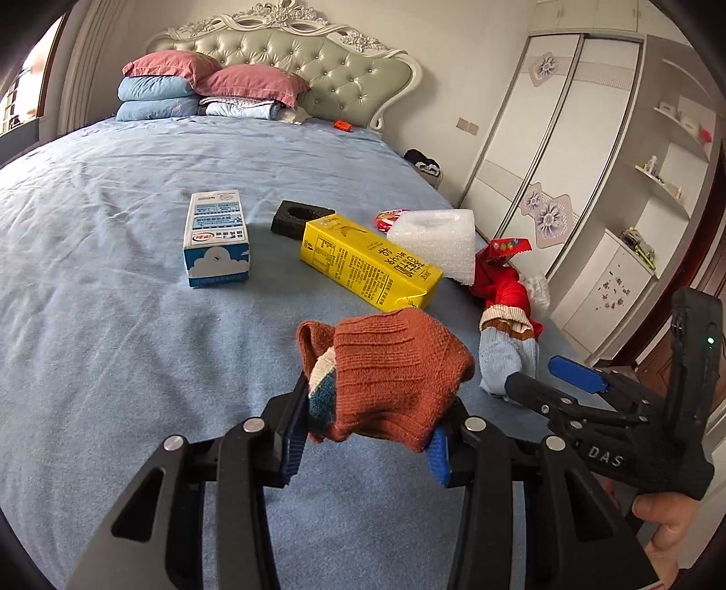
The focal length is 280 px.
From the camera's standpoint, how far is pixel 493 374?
0.181 m

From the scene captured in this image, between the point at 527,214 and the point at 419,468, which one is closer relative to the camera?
the point at 419,468

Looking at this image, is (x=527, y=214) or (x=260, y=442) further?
(x=527, y=214)

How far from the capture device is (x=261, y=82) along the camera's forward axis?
1066 millimetres

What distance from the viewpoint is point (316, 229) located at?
0.227m

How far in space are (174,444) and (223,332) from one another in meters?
0.113

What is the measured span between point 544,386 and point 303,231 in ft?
0.841

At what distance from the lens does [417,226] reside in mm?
255

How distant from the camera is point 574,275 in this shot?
1287mm

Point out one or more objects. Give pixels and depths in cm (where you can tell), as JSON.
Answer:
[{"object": "rust-brown knitted sock", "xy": [389, 371], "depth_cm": 8.7}, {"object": "blue bed", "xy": [113, 317]}, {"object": "yellow carton", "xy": [370, 263], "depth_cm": 21.5}, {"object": "blue-white milk carton", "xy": [216, 238], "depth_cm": 18.1}, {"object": "white foam block", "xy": [435, 242], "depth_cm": 24.3}]

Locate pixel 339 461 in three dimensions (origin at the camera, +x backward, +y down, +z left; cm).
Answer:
(-12.5, 7.9, 1.3)

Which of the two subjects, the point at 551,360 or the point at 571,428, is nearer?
the point at 571,428

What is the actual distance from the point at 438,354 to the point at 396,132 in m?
2.206

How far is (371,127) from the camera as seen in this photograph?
1.697 meters

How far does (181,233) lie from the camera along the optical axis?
23.6 cm

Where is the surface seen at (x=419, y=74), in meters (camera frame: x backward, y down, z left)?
(-1.461, -1.630, -0.388)

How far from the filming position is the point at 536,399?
135mm

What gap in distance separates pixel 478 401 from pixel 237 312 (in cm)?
18.2
